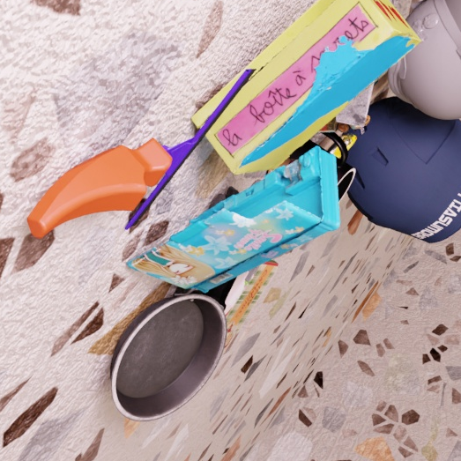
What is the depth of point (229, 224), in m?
0.829
